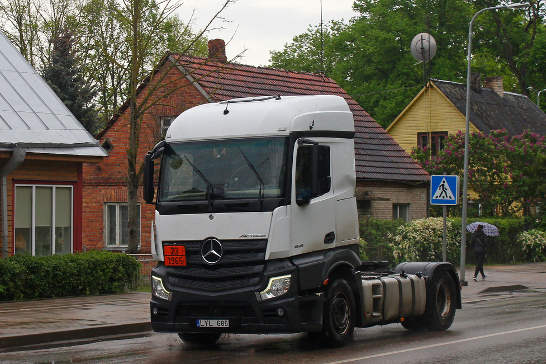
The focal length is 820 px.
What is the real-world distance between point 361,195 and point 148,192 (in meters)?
16.6

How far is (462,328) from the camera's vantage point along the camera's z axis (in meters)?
13.5

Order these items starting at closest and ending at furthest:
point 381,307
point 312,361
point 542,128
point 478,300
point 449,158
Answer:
point 312,361 → point 381,307 → point 478,300 → point 449,158 → point 542,128

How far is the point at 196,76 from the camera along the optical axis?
2603 cm

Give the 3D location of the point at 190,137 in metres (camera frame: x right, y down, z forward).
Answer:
(-1.12, -0.60, 11.15)

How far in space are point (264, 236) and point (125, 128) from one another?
17.9 m

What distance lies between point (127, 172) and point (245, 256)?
17294 millimetres

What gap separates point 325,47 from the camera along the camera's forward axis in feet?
205

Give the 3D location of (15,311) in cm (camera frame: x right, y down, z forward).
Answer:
(-463, 233, 1474)

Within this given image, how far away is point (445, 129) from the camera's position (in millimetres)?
46817

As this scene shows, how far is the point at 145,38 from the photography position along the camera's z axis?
2076 cm

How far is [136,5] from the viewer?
2080 centimetres

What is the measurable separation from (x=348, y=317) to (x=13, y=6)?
45.5m

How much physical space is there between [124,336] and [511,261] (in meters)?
22.3

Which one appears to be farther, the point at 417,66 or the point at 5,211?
the point at 417,66

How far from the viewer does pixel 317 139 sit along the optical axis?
1124 centimetres

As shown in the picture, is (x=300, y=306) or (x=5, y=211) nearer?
(x=300, y=306)

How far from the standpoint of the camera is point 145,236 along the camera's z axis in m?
26.2

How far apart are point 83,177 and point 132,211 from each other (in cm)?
612

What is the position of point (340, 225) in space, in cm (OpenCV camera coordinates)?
(93, 60, 1142)

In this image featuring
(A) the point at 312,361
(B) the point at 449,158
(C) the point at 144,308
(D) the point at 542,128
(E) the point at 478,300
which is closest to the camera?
(A) the point at 312,361

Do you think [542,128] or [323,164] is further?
[542,128]

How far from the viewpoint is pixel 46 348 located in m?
11.7
